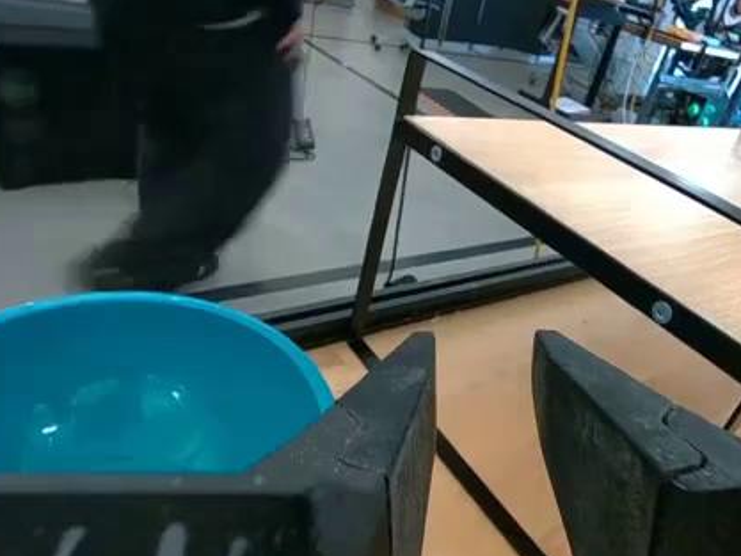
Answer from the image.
[request] Which horizontal and vertical shift centers the end effector on the light-blue bowl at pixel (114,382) in cm? Answer in JSON. Use signs: + is right and down.
[reply] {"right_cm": -15.0, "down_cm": 7.7}
[request] How deep is the light-blue bowl relative to the fingertips, in the gripper's pointing direction in cm? Answer in JSON.
[reply] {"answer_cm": 11.9}
